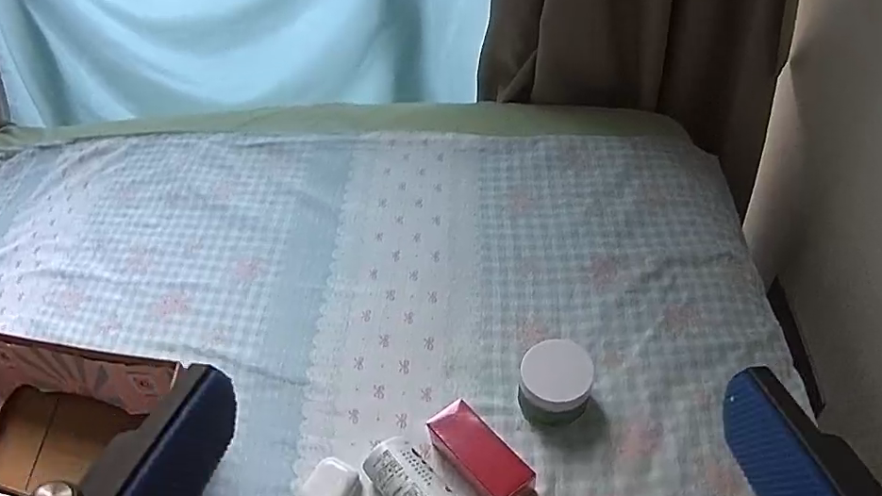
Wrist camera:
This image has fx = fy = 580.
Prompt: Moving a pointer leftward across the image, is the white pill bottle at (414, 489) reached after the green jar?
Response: yes

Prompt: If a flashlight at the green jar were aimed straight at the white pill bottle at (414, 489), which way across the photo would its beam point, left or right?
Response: left

